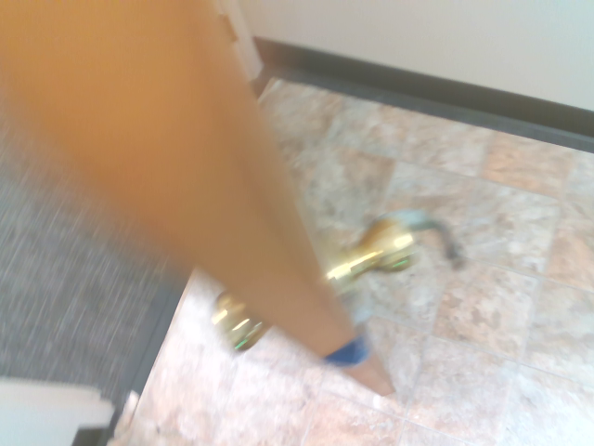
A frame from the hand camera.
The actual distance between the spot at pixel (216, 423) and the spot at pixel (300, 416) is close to 20 centimeters.
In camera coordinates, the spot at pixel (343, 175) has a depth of 151 centimeters.
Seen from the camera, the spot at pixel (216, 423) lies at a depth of 136 centimeters.
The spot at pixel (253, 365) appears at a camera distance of 139 centimeters.
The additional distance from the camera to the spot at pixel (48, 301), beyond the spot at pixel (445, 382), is 31 centimeters.
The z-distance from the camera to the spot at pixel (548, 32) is 127 centimeters.
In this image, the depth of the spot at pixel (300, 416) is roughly 133 centimeters.
